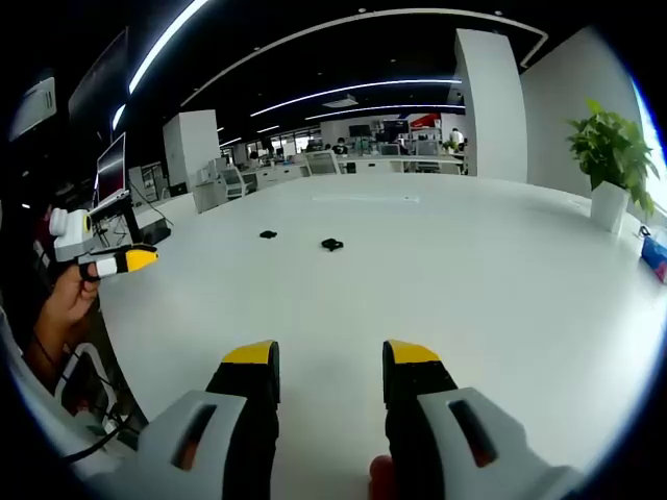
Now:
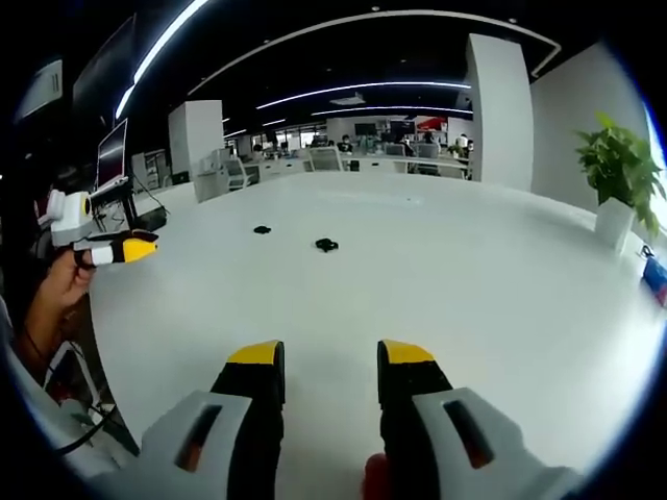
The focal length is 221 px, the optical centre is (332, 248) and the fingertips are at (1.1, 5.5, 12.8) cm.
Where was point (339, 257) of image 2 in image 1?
[343, 257]
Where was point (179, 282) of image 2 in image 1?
[185, 291]
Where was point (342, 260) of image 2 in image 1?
[346, 261]
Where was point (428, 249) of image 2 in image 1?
[428, 244]
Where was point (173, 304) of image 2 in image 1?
[180, 312]
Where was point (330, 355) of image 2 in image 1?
[333, 358]
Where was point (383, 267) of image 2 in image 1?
[385, 263]
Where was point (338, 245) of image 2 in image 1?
[343, 245]
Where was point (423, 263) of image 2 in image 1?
[424, 256]
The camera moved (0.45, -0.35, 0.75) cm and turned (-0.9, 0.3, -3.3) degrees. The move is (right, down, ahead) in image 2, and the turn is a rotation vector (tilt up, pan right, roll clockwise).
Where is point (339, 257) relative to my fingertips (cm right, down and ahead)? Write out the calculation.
Same point in image 1: (343, 257)
Lens distortion: small
Corrected for the turn = (343, 257) rotated by (0.9, -0.3, 3.3) degrees = (341, 254)
Shift in y = 254 - 257 = -3 px, too small to triangulate
Depth by eye: about 27.2 cm
Right of the camera = (x - centre x) * depth / focal length = (339 - 332) * 27.2 / 221 = 0.9 cm
Down from the camera = (y - centre y) * depth / focal length = (257 - 248) * 27.2 / 221 = 1.1 cm
Offset = (right, down, depth) - fingertips = (0.9, 1.1, 27.2) - (1.1, 5.5, 12.8) = (-0.2, -4.4, 14.4) cm
Between the fingers? no
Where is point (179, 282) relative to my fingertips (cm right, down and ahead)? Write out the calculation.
Same point in image 1: (185, 291)
Lens distortion: too large to triangulate
Depth by eye: about 22.9 cm
Right of the camera: about -19.3 cm
Down from the camera: about 4.4 cm
Offset = (right, down, depth) - fingertips = (-19.3, 4.4, 22.9) - (1.1, 5.5, 12.8) = (-20.4, -1.1, 10.1) cm
Between the fingers? no
